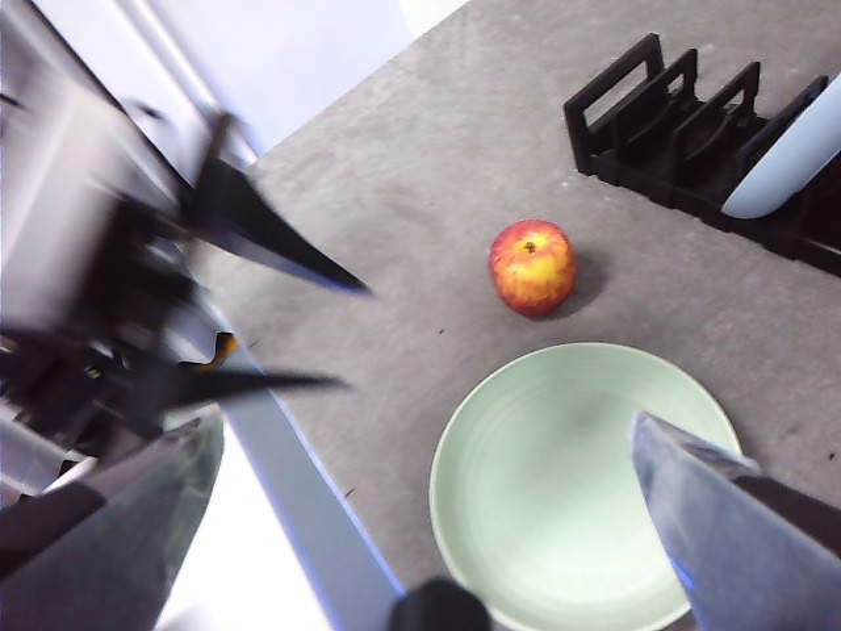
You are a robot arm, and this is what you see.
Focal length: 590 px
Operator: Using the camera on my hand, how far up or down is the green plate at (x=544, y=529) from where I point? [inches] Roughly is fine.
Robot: down by 8 inches
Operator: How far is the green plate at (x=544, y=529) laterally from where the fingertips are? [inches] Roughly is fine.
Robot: right by 3 inches
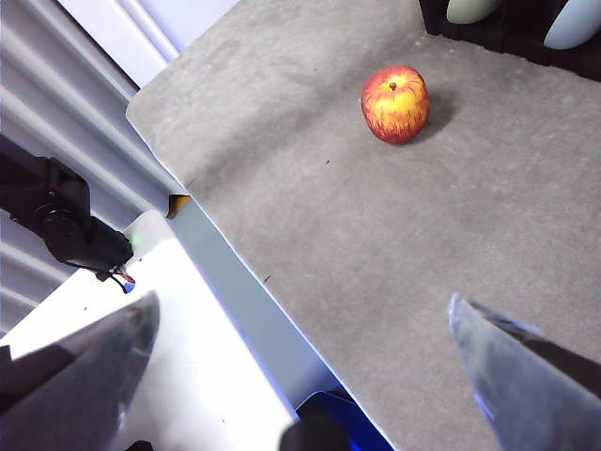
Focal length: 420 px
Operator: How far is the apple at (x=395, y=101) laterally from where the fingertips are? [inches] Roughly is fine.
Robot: right by 3 inches
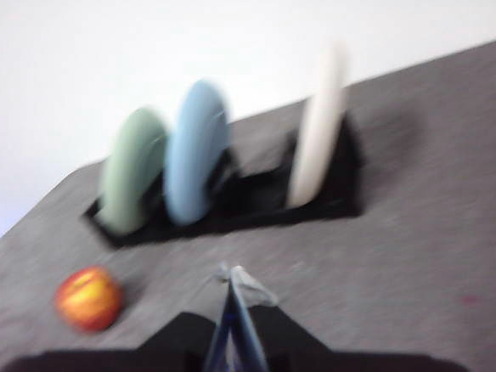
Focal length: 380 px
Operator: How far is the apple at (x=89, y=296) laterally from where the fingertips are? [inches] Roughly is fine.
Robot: left by 6 inches
